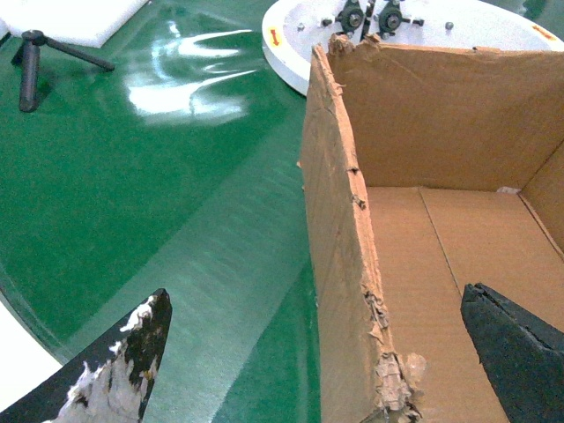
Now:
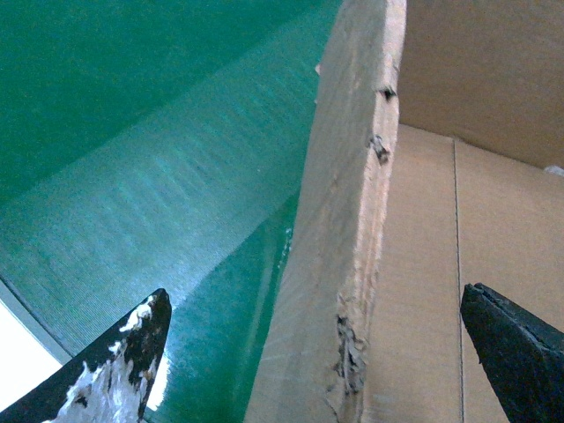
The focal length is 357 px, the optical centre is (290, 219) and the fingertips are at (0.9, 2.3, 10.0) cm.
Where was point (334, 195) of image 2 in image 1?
[340, 240]
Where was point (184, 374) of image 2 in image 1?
out of view
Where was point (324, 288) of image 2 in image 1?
[351, 291]
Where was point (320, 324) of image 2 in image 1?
[356, 308]
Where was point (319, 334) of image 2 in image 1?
[358, 313]
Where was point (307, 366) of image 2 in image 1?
[356, 332]
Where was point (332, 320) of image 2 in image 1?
[362, 299]
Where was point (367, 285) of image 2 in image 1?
[375, 274]
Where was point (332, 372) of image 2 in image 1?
[370, 321]
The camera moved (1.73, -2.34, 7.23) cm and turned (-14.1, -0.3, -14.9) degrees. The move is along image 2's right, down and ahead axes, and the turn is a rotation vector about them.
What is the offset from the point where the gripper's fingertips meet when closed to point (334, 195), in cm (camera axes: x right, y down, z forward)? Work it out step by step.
Match in image 1: (340, 240)
Lens distortion: small
Corrected for the turn = (340, 240) rotated by (14.1, 0.3, 14.9) degrees = (347, 165)
Shift in y = 165 − 195 = -30 px
Pixels from centre = 165 − 219 = -54 px
Depth = (focal length × move down − pixels from centre × move ahead) ÷ shift = (357 × (-2.34) − (-54) × 7.23) ÷ (-30) = (-835.38 − (-390.42)) ÷ (-30) = -444.96 ÷ (-30) = 14.8 cm
Right of the camera = (x − centre x) × depth ÷ focal length = (334 − 290) × 14.8 ÷ 357 = 1.8 cm
Down from the camera = (y − centre y) × depth ÷ focal length = (195 − 219) × 14.8 ÷ 357 = -1.0 cm
Offset = (right, down, depth) − fingertips = (1.8, -1.0, 14.8) − (0.9, 2.3, 10.0) = (0.9, -3.3, 4.8) cm
Between the fingers? no
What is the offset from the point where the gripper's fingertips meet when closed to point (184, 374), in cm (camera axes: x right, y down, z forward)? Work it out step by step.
Match in image 1: out of view, so can't triangulate
Estimated depth ≈ 25.5 cm
Right of the camera = (x − centre x) × depth ÷ focal length = (184 − 290) × 25.5 ÷ 357 = -7.6 cm
Down from the camera = (y − centre y) × depth ÷ focal length = (374 − 219) × 25.5 ÷ 357 = 11.1 cm
Offset = (right, down, depth) − fingertips = (-7.6, 11.1, 25.5) − (0.9, 2.3, 10.0) = (-8.5, 8.8, 15.5) cm
Between the fingers? no
